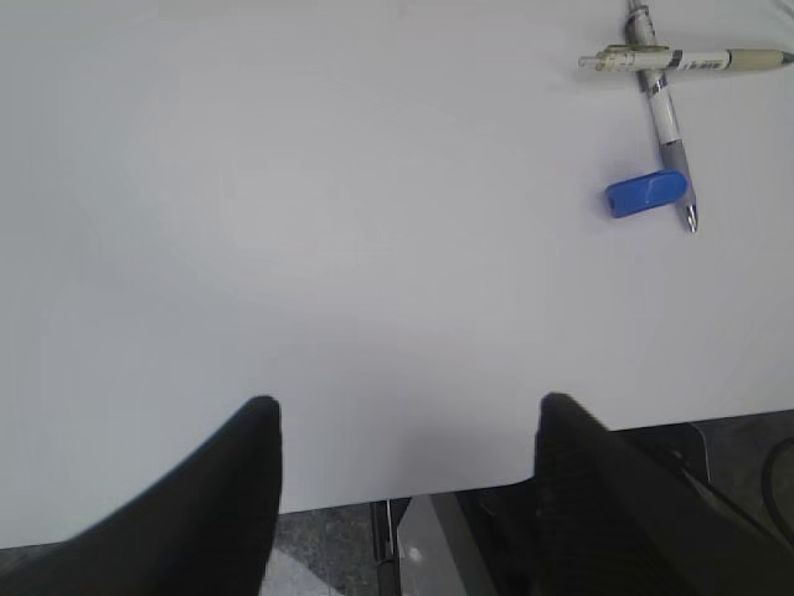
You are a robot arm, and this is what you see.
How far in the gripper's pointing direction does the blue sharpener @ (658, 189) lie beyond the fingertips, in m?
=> 0.232 m
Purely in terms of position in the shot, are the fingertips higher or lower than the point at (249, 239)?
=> lower
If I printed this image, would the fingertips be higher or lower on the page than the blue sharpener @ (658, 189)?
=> lower
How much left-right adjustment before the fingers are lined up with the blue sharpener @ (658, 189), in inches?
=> right: 5.5 in
